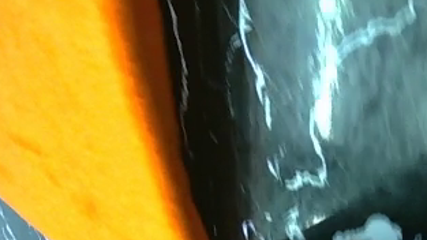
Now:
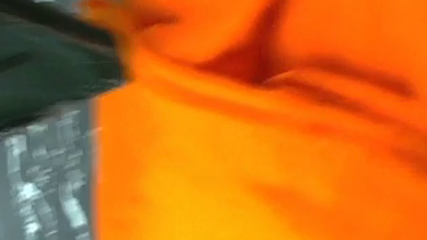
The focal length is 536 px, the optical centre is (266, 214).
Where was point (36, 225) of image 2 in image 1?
out of view
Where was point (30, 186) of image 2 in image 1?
out of view
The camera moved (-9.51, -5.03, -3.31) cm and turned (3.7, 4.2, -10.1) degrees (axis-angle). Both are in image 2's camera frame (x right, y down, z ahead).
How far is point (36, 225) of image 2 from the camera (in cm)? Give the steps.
Match in image 1: out of view, so can't triangulate
Estimated depth ~ 44.6 cm
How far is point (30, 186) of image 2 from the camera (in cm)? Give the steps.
Match in image 1: out of view, so can't triangulate
Estimated depth ~ 43.0 cm
